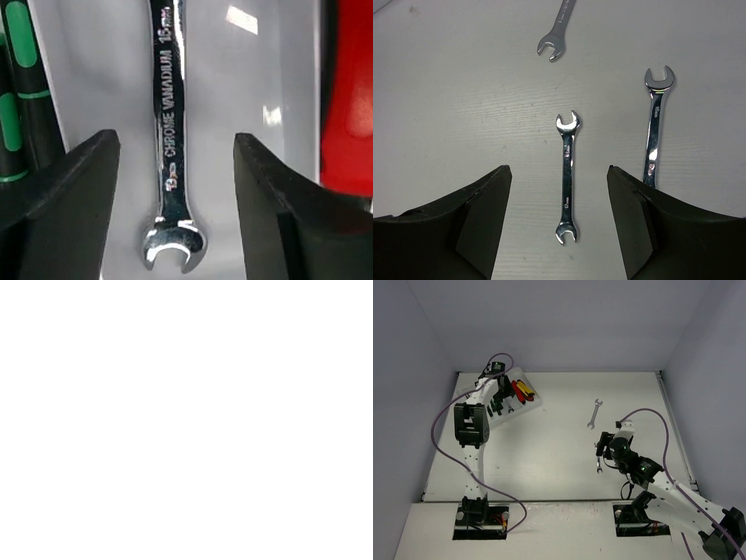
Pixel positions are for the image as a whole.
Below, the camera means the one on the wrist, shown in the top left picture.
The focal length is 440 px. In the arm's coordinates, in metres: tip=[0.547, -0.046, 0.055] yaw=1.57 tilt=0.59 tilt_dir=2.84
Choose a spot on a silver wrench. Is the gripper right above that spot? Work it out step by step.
Silver wrench: pixel (168, 73)
Where the gripper would land: (169, 126)
Error right in the image ≈ -0.001 m
Error up in the image ≈ 0.020 m
Image right, in the arm's axes = (cos(yaw), sin(yaw)) = (cos(1.57), sin(1.57)) = (0.001, 1.000)
Image up, in the arm's axes = (-sin(yaw), cos(yaw)) = (-1.000, 0.001)
Move = error right × image right + error up × image up = -0.001 × (0.001, 1.000) + 0.020 × (-1.000, 0.001) = (-0.020, -0.001) m
New position = tip + move = (0.547, -0.046) + (-0.020, -0.001) = (0.527, -0.047) m
Distance to move = √((-0.020)² + (-0.001)²) = 0.02002 m
Lined up (within 0.02 m)? 0.02002 ≥ 0.02, so no
